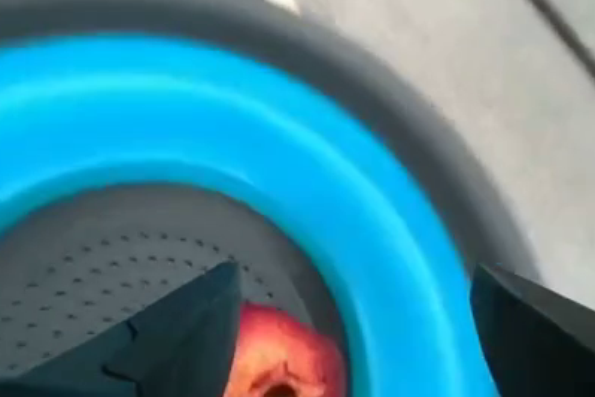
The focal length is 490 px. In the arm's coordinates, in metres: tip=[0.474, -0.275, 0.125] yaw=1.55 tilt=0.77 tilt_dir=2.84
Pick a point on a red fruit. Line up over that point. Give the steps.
Red fruit: at (275, 385)
Where the gripper would land: (293, 319)
Offset right in the picture: about -0.006 m
Offset up in the picture: about -0.022 m
Picture right, in the arm's axes = (cos(yaw), sin(yaw)) = (cos(1.55), sin(1.55)) = (0.021, 1.000)
Picture up, in the arm's axes = (-sin(yaw), cos(yaw)) = (-1.000, 0.021)
Move = offset right * picture right + offset up * picture up = -0.006 * (0.021, 1.000) + (-0.022) * (-1.000, 0.021) = (0.022, -0.006) m
New position = tip + move = (0.474, -0.275) + (0.022, -0.006) = (0.496, -0.281) m
Length of the move = sqrt(0.022^2 + (-0.006)^2) = 0.023 m
Lined up before the move (within 0.02 m)? 0.023 >= 0.02, so no
